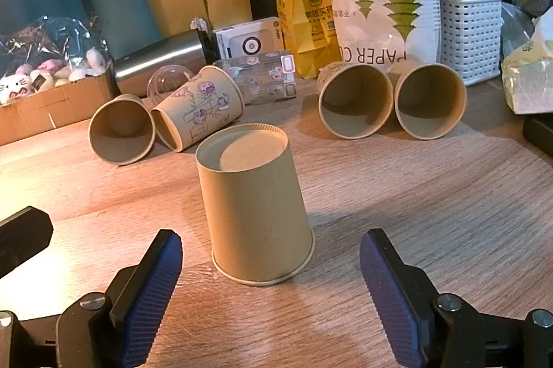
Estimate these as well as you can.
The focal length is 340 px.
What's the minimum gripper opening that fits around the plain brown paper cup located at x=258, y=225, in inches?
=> 2.1 in.
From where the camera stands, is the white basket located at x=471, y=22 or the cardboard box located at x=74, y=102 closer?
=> The white basket.
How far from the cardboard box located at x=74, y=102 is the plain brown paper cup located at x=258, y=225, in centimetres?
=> 43.1 cm.
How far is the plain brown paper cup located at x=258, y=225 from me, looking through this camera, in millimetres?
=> 177 mm.
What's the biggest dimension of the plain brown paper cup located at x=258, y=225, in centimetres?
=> 9.8 cm.
